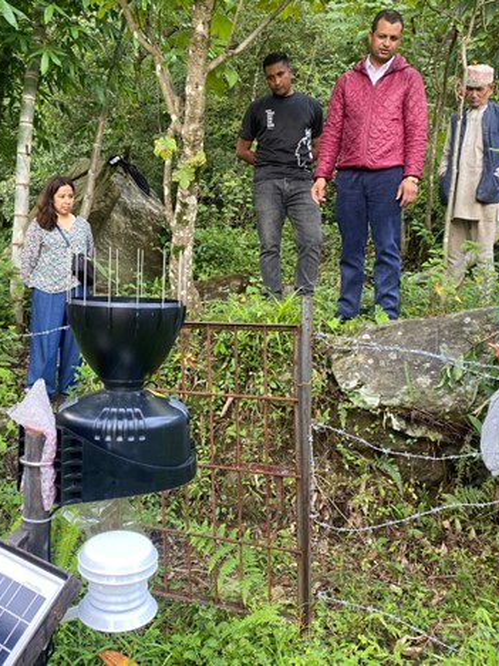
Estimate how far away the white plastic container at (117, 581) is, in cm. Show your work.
Edges: (117, 529), (117, 633)
Physical size ≈ 19.7 cm
Size in the image = 633 − 529 = 104 px
Focal length ≈ 590 px
Depth = focal length × physical size / size in the image = 590 × 19.7 / 104 = 111.8 cm
